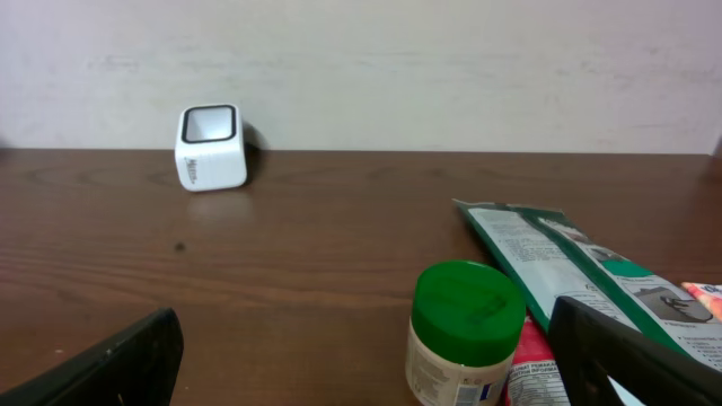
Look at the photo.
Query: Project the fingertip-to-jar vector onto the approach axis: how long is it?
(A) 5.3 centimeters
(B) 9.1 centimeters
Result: B
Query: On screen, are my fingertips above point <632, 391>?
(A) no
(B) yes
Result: B
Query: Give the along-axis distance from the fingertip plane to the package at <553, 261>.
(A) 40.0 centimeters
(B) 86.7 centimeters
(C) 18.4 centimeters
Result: C
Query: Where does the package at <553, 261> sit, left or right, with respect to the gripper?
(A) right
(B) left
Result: A
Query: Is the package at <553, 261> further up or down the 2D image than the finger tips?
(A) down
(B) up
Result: B
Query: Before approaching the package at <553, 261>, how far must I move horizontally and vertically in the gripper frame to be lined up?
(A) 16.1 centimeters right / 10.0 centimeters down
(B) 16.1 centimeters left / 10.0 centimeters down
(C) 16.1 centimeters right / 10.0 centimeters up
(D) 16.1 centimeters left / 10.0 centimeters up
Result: A
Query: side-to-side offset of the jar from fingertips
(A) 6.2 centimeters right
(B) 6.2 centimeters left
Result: A
